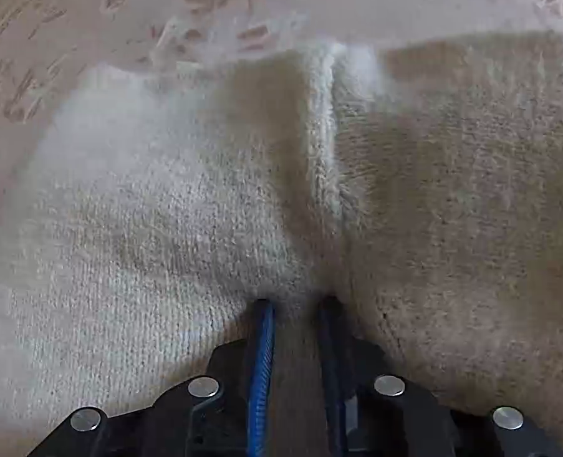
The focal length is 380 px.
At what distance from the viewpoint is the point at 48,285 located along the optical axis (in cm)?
11.4

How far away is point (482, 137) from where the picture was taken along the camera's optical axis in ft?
0.302

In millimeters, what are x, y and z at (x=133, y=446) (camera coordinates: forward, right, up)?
(66, -31, -45)

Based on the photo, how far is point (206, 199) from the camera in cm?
11.8

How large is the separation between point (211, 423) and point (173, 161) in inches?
3.41

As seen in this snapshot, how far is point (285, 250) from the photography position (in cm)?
11.2

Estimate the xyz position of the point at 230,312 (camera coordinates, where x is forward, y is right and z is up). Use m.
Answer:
(0.111, -0.015, -0.025)

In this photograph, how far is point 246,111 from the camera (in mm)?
131

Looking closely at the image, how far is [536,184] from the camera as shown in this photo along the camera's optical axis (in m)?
0.083

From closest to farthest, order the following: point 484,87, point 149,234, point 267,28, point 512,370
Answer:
point 512,370, point 484,87, point 149,234, point 267,28

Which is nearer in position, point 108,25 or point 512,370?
point 512,370

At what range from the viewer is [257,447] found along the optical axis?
0.221ft

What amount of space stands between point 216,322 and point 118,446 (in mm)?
50

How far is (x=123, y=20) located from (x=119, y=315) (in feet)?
0.950

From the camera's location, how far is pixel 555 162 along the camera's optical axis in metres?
0.081

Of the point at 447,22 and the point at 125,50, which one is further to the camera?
the point at 125,50

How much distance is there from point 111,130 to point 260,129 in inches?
2.61

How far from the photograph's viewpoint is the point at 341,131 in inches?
4.43

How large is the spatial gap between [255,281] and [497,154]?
0.077 m

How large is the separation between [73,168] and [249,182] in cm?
7.2

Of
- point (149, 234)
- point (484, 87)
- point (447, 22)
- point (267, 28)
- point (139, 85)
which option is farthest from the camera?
point (267, 28)

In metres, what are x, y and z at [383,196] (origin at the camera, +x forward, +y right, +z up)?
(0.103, 0.028, 0.009)

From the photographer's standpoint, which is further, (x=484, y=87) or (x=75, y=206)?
(x=75, y=206)
